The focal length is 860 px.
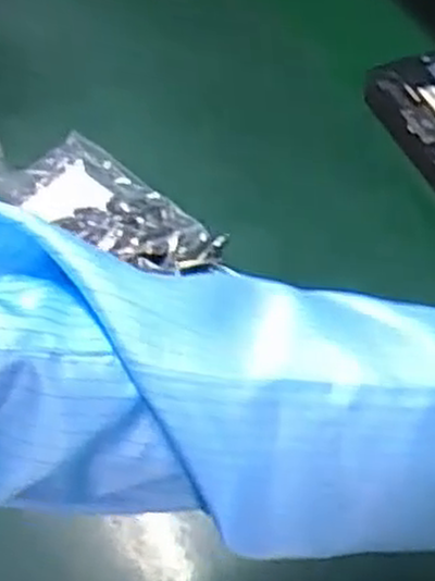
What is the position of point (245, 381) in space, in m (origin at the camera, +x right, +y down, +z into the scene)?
(0.009, 0.029, 0.274)

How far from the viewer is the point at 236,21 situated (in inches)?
30.94

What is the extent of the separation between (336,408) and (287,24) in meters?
0.57

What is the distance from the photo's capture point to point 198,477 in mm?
283

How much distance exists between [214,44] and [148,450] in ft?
1.79

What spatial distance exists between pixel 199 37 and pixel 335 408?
55.4cm

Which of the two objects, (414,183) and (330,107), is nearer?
(414,183)

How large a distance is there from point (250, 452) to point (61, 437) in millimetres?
59

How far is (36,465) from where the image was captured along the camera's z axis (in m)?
0.27

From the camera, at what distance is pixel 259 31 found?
77.4cm

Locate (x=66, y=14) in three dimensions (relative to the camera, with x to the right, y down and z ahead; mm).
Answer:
(-129, -239, 778)

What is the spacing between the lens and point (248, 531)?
30.2 centimetres

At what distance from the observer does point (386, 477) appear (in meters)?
0.29

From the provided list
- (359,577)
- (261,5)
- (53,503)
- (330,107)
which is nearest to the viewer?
(53,503)

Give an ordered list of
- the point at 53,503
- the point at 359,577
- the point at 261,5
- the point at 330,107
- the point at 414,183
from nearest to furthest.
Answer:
1. the point at 53,503
2. the point at 359,577
3. the point at 414,183
4. the point at 330,107
5. the point at 261,5

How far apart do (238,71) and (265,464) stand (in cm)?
50.5

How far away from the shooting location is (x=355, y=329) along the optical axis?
311 millimetres

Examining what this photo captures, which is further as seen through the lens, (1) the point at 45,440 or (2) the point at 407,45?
(2) the point at 407,45

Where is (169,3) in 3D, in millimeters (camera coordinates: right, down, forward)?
(-43, -260, 806)

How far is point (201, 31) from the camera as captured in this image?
77.4cm

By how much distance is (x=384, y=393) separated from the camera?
11.15 inches

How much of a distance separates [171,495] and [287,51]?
0.53 metres
